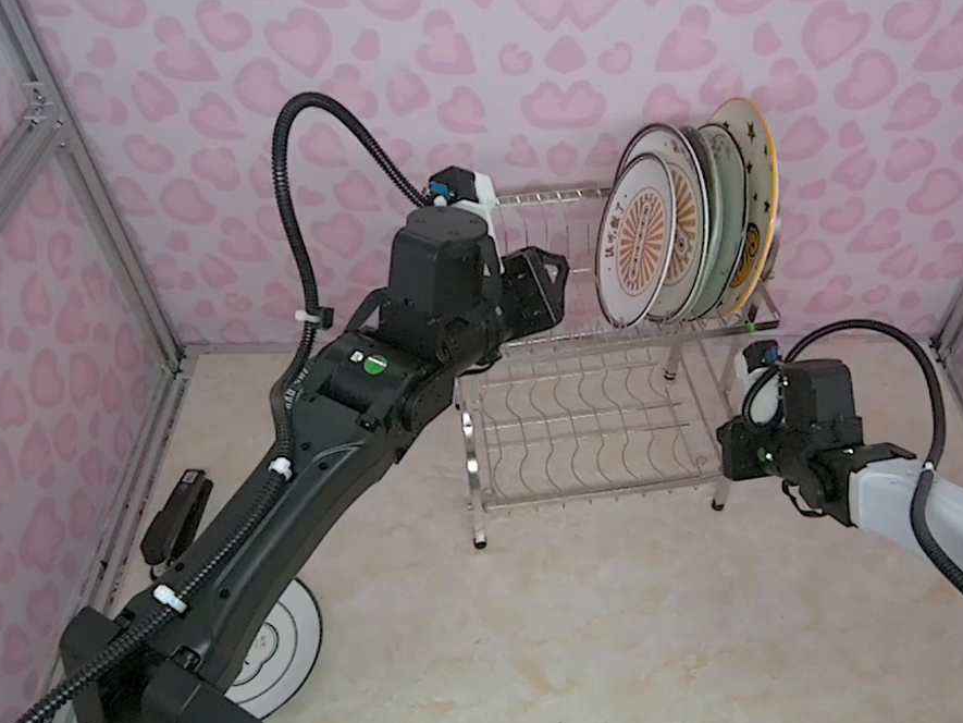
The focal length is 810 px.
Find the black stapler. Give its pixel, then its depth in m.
(162, 543), 0.954 m
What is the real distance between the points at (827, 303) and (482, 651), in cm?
72.5
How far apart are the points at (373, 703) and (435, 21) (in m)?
0.76
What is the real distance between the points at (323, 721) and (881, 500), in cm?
60.7
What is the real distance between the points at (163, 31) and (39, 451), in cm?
50.6
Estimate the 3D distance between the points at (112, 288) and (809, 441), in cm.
93.0
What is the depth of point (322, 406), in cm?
52.5
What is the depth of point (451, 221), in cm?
56.5
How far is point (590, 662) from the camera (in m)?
0.92
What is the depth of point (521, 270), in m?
0.65
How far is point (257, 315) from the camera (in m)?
1.23
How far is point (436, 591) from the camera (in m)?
0.98
